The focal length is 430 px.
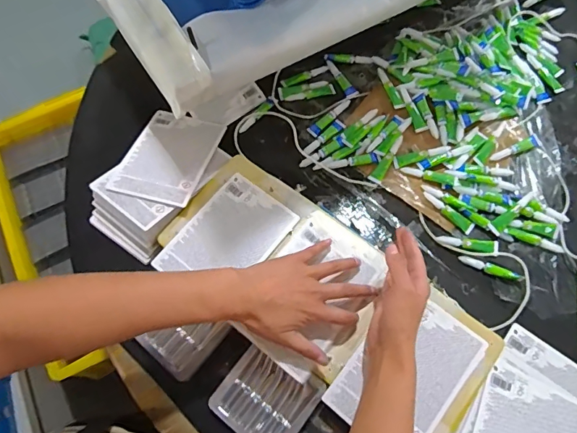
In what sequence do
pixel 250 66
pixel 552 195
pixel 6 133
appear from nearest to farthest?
pixel 250 66, pixel 552 195, pixel 6 133

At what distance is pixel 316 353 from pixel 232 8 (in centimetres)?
44.5

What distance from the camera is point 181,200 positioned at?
1.920ft

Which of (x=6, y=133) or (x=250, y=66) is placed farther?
(x=6, y=133)

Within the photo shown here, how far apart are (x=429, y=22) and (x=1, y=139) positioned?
2.961 ft

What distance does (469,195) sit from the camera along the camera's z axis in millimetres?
607

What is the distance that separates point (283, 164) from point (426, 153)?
0.697ft

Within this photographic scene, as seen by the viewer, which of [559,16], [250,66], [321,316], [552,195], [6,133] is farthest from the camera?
[6,133]

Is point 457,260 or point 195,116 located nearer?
point 457,260

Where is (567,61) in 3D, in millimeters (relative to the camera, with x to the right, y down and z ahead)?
(463, -257, 700)

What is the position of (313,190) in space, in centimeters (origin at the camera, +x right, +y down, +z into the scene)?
(3.7, -3.9, 64.1)

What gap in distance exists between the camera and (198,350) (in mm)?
535

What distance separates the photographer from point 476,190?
0.61m

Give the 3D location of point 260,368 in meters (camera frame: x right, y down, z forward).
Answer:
(-0.034, 0.184, 0.529)

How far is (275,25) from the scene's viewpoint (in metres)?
0.55

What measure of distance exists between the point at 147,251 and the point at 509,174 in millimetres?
523

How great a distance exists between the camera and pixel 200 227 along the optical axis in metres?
0.58

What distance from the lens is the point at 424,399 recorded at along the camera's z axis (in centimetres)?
48.1

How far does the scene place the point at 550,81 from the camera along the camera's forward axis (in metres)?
0.68

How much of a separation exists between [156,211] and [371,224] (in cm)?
29.4

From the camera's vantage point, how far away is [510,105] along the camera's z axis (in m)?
0.65

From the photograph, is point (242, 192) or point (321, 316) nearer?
point (321, 316)

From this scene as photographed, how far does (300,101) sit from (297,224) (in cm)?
22.7
